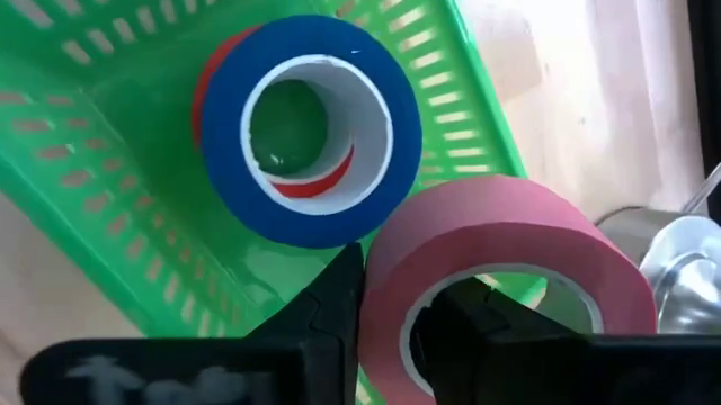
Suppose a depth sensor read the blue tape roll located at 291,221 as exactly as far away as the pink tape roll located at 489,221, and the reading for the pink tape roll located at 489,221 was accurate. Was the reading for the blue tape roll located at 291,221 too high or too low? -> Too low
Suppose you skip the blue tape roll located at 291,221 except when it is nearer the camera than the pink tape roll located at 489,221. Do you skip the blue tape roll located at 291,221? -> Yes
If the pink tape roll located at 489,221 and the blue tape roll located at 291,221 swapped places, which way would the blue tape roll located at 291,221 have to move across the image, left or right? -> Right
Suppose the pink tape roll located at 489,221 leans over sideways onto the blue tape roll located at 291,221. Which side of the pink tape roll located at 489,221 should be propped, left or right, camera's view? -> Left
